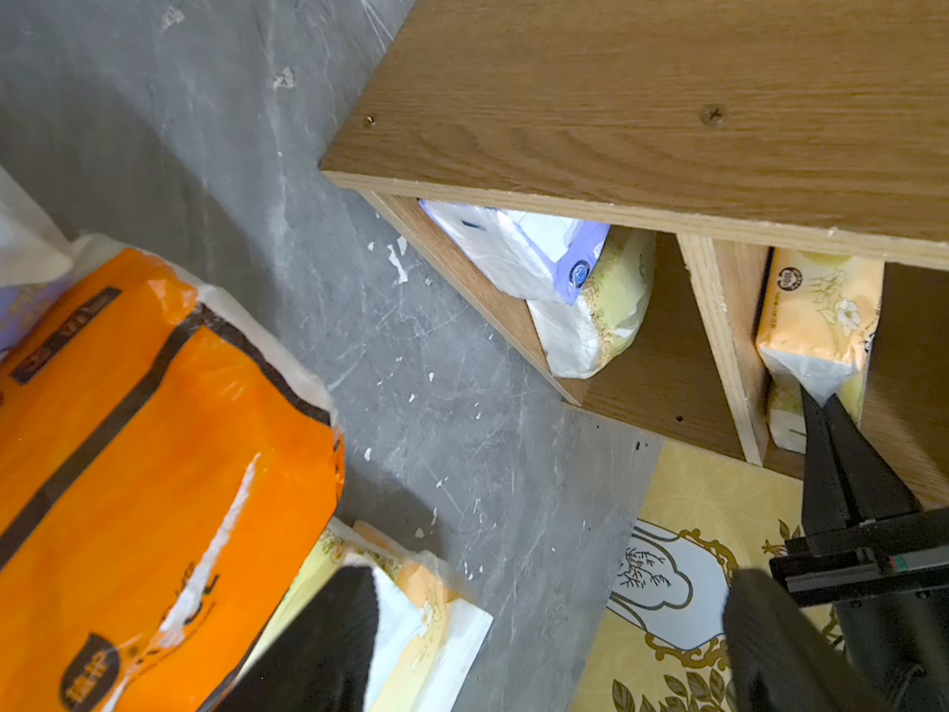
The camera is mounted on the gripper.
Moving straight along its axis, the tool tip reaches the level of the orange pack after 0.006 metres.
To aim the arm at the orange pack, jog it 0.107 metres left and 0.019 metres down.
